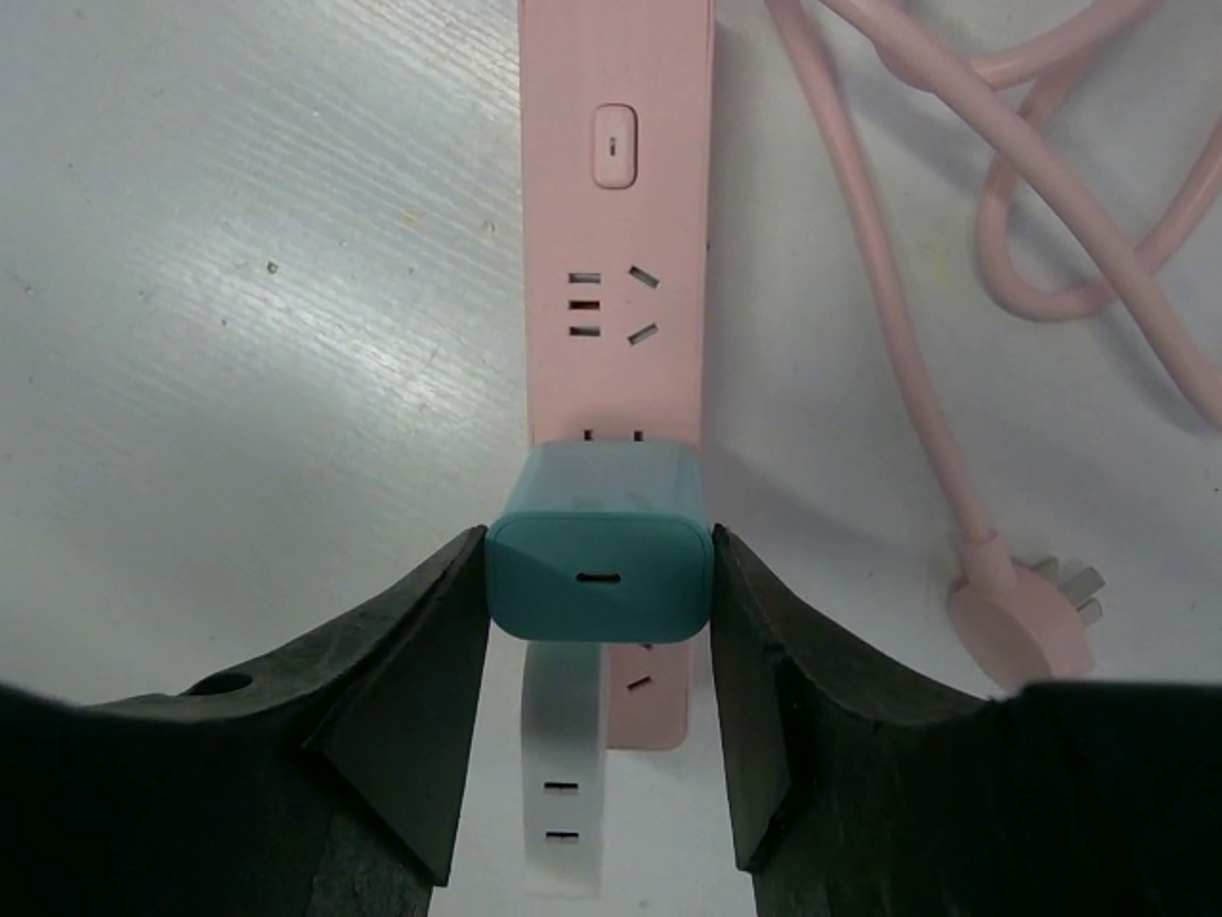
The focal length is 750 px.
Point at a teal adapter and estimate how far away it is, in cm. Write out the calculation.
Location: (600, 545)
Endpoints: (485, 542), (711, 542)
Apparent size = 711 - 485 = 226 px
True size ≈ 4.1 cm
Depth = focal length * true size / apparent size = 750 * 4.1 / 226 = 13.6 cm
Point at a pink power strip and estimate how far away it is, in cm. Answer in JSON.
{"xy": [617, 71], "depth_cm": 16.7}
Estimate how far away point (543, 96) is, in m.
0.17
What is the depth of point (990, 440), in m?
0.21
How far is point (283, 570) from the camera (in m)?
0.24
